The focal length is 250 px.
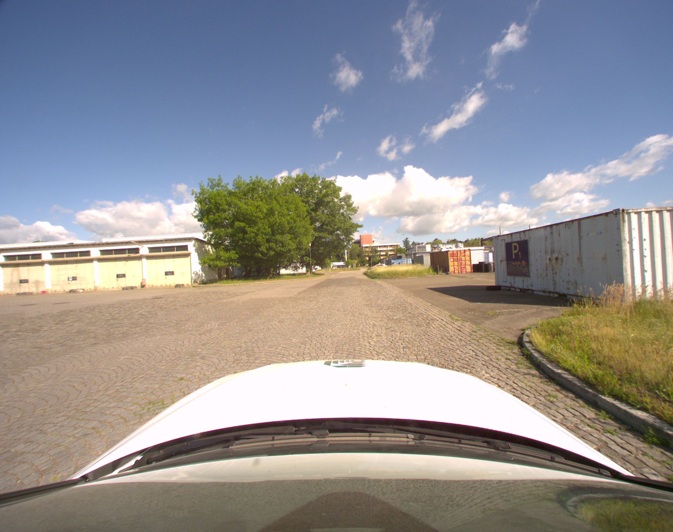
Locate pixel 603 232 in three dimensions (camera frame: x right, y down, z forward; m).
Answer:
(7.36, -0.90, 7.07)

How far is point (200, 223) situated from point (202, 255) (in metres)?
4.00

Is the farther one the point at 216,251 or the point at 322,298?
the point at 216,251

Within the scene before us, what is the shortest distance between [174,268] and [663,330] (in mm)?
35844

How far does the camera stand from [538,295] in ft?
31.5

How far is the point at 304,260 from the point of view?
4380cm

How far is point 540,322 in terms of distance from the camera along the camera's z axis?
206 inches

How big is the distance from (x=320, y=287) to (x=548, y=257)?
1356 centimetres

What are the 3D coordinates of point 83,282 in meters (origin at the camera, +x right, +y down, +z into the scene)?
(-31.05, 2.12, 30.31)

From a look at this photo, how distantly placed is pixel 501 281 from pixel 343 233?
109ft

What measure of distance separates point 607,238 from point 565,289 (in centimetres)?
215

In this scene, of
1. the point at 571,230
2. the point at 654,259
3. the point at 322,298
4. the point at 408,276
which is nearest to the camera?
the point at 654,259

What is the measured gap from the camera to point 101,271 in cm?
3030

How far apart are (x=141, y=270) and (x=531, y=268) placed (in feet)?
122

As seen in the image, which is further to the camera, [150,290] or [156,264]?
[156,264]

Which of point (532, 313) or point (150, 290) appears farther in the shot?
point (150, 290)

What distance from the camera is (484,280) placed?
56.7 ft

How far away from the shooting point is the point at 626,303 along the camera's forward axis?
214 inches

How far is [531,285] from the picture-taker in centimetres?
1006

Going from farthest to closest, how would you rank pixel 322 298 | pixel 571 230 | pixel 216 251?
pixel 216 251
pixel 322 298
pixel 571 230

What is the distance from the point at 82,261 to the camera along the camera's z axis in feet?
99.6

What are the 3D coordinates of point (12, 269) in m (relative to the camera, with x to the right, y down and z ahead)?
(-40.21, 0.56, 30.78)

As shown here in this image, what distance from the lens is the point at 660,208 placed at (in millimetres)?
6543
